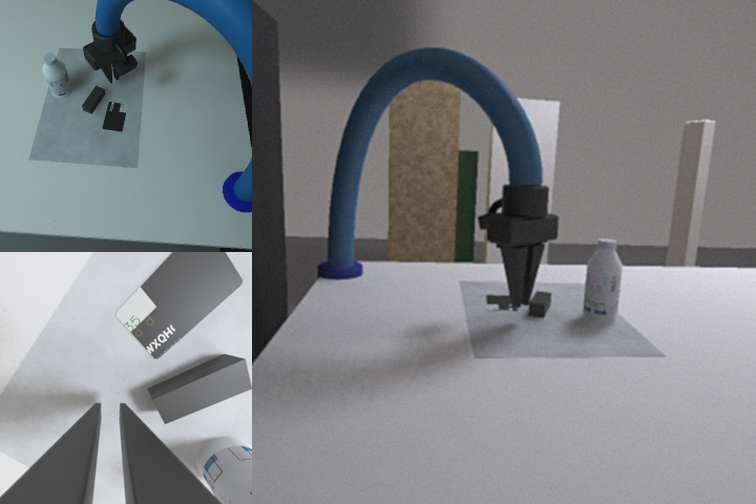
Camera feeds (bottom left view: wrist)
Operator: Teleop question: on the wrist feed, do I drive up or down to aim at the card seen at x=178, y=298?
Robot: Up.
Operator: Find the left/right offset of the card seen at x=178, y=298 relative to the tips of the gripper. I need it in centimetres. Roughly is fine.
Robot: Right 5 cm.
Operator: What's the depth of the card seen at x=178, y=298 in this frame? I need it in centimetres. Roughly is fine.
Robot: Approximately 13 cm.
